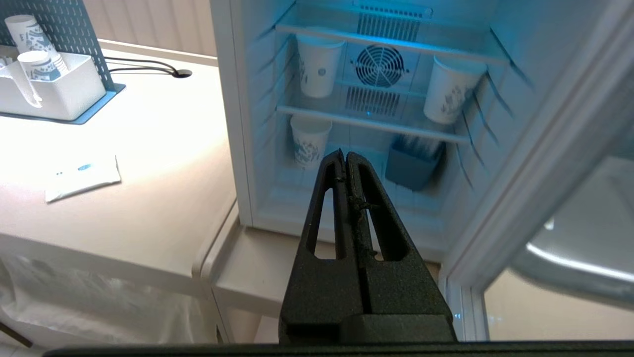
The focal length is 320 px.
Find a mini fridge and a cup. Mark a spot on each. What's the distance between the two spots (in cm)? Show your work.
Mini fridge: at (547, 115), depth ≈ 28.6 cm
Cup: at (456, 73), depth ≈ 43.1 cm
Difference across the image ≈ 8.8 cm
Depth difference = 43.1 - 28.6 = 14.5 cm
Straight-line distance = sqrt(difference across the image^2 + depth difference^2) = sqrt(8.8^2 + 14.5^2) = 17.0 cm
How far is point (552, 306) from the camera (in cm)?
50.6
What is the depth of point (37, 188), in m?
0.600
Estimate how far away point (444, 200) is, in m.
0.534
